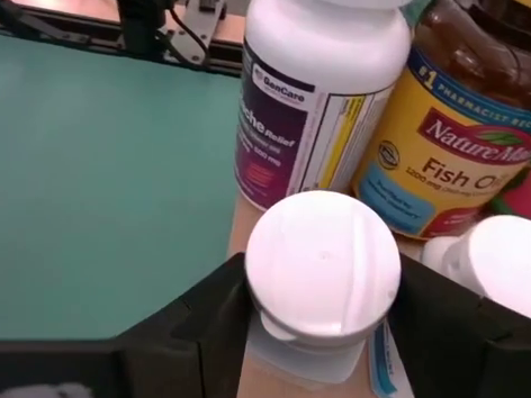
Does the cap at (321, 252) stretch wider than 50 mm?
no
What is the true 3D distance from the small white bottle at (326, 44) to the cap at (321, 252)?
about 7.2 cm
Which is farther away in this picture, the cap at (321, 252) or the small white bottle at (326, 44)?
the small white bottle
